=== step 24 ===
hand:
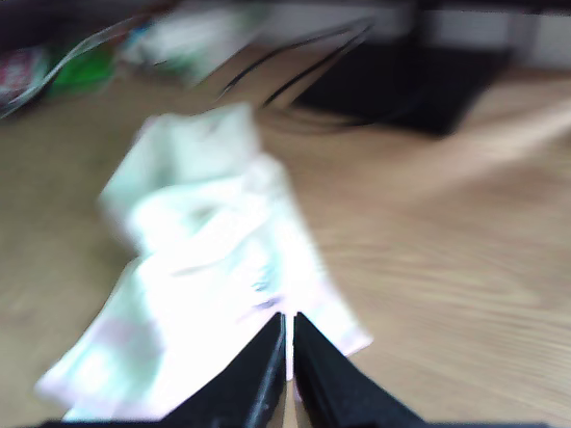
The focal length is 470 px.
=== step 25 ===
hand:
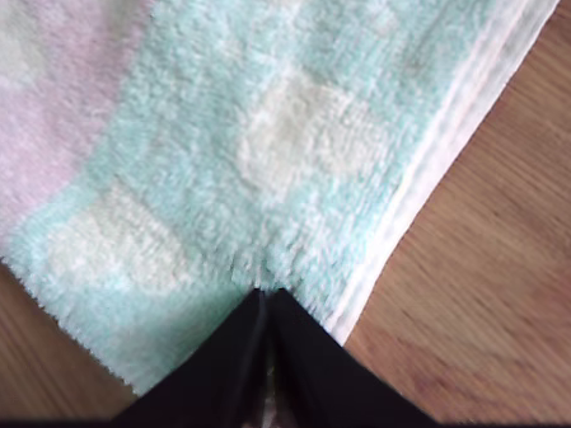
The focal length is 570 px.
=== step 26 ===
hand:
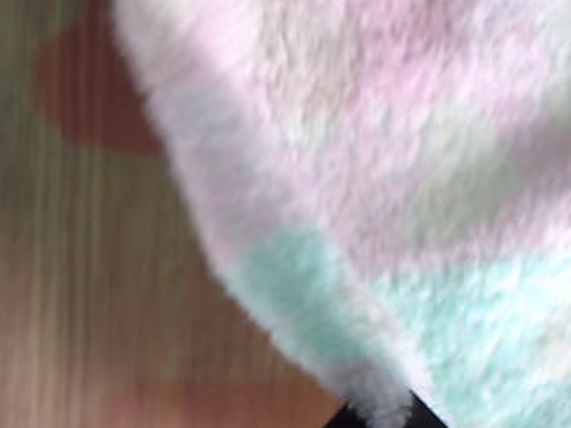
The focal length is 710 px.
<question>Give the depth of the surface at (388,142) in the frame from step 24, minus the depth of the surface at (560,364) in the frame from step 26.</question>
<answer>27.9 centimeters</answer>
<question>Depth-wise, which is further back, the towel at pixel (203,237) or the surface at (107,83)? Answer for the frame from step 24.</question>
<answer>the surface at (107,83)</answer>
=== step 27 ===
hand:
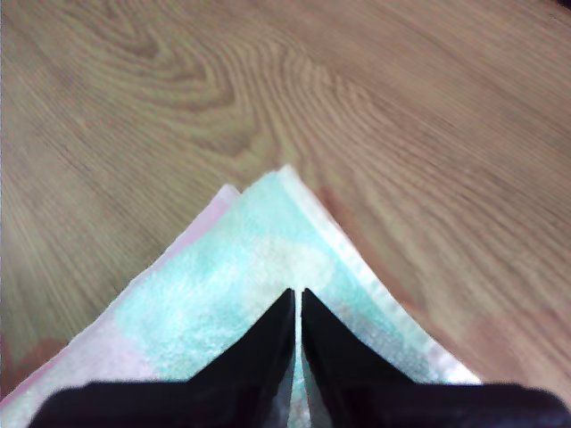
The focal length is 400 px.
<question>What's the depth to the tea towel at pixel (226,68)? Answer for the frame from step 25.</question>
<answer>13.8 centimeters</answer>
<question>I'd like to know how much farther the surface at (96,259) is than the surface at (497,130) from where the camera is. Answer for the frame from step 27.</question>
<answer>2.6 centimeters</answer>
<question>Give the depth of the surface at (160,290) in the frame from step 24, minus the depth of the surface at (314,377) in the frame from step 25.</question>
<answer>25.6 centimeters</answer>
